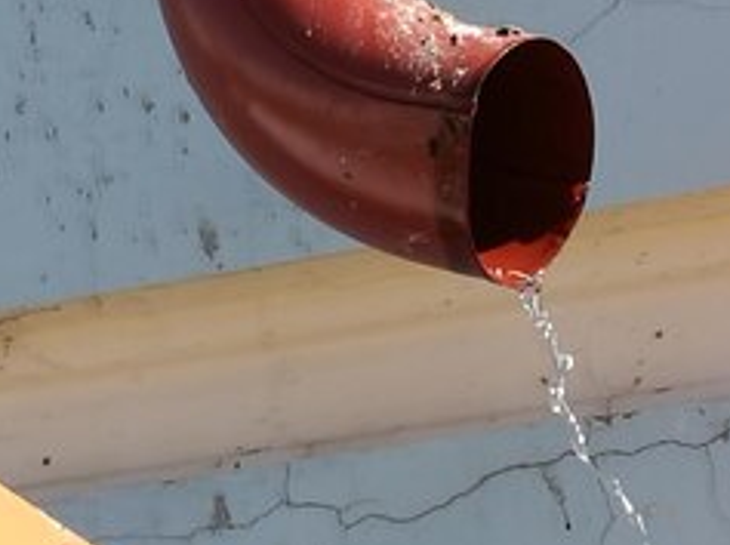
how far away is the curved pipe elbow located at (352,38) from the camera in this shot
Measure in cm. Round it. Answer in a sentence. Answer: Measured from the camera, the curved pipe elbow located at (352,38) is 223 centimeters away.
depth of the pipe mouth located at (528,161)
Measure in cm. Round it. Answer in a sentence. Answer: Relative to the camera, the pipe mouth located at (528,161) sits at a depth of 225 centimeters.
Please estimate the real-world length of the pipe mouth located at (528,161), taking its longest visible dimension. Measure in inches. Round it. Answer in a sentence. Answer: Based on the photo, the length of the pipe mouth located at (528,161) is estimated at 4 inches.
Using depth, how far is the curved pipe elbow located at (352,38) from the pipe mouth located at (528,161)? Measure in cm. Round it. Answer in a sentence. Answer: The estimated distance from the pipe mouth located at (528,161) to the curved pipe elbow located at (352,38) is 9 centimeters.
